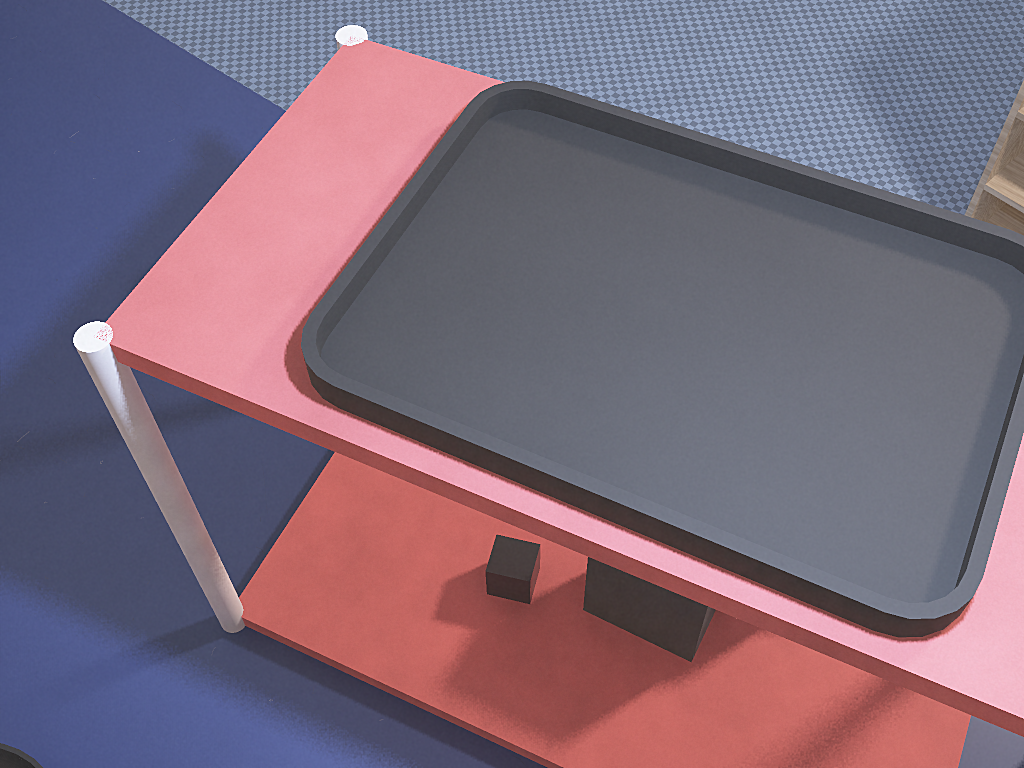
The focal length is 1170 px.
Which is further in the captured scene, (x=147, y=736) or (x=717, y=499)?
(x=147, y=736)

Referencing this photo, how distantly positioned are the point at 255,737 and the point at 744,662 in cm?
30.9

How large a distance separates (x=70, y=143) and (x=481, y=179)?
610mm

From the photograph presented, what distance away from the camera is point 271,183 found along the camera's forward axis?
0.575 m

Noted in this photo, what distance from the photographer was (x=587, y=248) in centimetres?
54.4

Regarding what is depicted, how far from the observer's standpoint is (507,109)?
598 millimetres

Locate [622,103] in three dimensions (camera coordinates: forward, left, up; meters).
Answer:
(2.369, -0.224, 0.570)

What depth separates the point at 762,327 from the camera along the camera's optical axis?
51.5 cm

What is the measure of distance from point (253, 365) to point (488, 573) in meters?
0.279

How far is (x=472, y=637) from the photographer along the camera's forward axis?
746 mm

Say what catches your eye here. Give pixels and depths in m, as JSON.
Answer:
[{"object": "tray", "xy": [697, 349], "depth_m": 0.509}]

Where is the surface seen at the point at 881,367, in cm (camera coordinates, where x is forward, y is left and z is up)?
(50.2, -15.9, 0.7)

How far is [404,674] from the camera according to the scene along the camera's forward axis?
28.84 inches

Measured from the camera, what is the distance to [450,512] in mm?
799

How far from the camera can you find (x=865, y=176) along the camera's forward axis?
2.241 m

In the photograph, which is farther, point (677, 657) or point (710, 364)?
point (677, 657)

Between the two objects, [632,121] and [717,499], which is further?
[632,121]

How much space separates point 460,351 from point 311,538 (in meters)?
0.324
